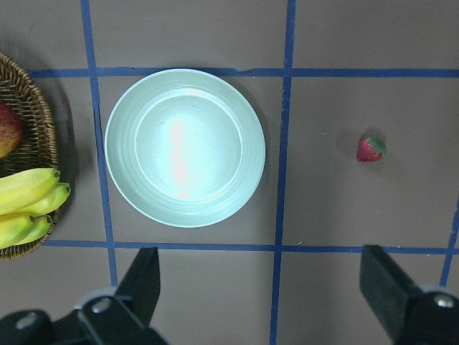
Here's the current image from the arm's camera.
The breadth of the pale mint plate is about 195mm.
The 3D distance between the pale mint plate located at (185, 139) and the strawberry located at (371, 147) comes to 227mm.
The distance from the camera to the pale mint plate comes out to 424mm.
